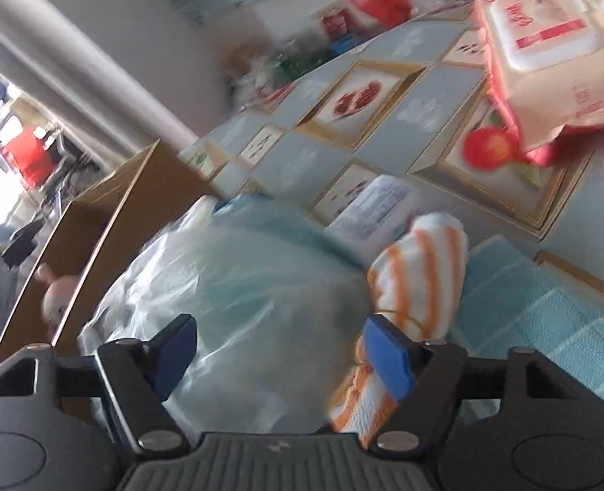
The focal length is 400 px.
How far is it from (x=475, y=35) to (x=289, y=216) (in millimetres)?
310

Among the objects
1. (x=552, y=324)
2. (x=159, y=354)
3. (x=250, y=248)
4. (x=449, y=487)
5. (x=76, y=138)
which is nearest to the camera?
(x=449, y=487)

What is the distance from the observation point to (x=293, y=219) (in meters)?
0.279

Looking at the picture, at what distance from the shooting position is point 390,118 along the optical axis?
399 mm

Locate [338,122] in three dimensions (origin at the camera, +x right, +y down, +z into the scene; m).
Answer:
(0.044, -0.143, 0.456)

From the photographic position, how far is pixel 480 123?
313 millimetres

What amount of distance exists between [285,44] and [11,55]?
134.5 cm

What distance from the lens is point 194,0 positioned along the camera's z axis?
1.685m

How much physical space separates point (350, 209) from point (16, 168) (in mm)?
2522

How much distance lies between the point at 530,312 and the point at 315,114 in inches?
14.77

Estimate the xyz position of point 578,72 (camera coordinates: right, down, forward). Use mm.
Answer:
(190, -114, 209)

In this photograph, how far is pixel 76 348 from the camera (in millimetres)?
307

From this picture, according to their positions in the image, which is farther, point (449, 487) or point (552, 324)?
point (552, 324)

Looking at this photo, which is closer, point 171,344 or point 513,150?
point 171,344

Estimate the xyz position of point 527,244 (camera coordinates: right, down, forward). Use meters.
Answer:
(0.146, 0.000, 0.234)

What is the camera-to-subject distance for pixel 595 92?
0.199 m

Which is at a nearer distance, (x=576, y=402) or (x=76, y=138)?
(x=576, y=402)

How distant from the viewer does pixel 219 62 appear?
1929 mm

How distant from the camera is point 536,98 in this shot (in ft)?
0.743

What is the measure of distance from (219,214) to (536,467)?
0.262 m

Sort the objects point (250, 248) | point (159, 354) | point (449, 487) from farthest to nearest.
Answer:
point (250, 248), point (159, 354), point (449, 487)

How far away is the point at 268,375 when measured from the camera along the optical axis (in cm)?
21.6

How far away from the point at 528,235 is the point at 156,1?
204.7 centimetres
